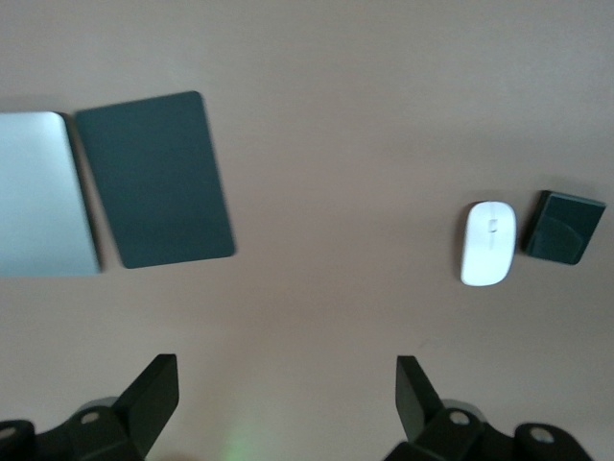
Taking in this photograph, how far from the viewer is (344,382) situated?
1.826 feet

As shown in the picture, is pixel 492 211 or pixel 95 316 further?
pixel 95 316

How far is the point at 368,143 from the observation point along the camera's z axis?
441 millimetres

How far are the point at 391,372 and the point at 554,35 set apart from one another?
1.530 ft

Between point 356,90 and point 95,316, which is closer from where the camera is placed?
point 356,90

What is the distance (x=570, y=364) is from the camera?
53.3 cm

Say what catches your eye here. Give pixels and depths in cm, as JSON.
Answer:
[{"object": "closed silver laptop", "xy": [43, 192], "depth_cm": 46.2}, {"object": "white mouse", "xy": [488, 242], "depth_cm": 45.0}, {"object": "black phone", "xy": [568, 227], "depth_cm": 45.4}]

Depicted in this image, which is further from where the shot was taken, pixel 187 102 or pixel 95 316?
pixel 95 316

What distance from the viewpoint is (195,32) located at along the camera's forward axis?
40.8cm

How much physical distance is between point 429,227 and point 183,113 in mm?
331

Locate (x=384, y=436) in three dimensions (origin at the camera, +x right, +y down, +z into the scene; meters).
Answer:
(0.118, 0.321, 0.589)

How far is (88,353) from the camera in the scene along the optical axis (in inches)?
21.78

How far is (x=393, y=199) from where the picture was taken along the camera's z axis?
0.463m

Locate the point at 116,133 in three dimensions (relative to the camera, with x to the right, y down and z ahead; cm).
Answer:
(-23.3, -12.2, 44.5)

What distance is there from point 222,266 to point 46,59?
0.314 m

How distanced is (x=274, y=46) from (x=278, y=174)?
0.467 ft

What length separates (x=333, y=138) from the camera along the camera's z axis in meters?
0.441

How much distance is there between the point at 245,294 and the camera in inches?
20.16
